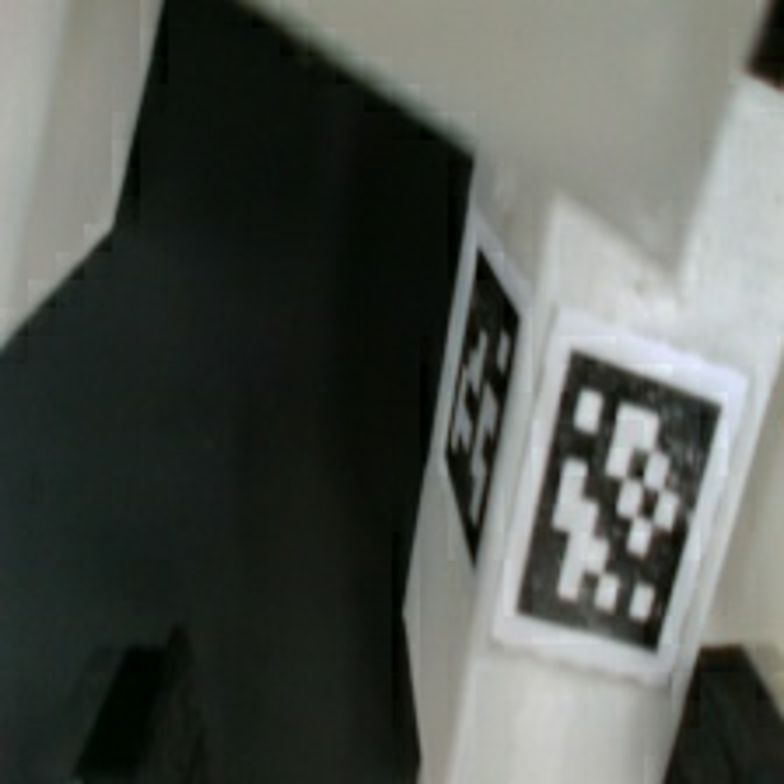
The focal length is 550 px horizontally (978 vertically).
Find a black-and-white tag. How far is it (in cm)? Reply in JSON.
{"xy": [631, 435], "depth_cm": 6.5}
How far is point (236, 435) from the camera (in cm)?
9.0
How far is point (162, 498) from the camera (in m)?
0.09
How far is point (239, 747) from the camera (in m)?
0.10
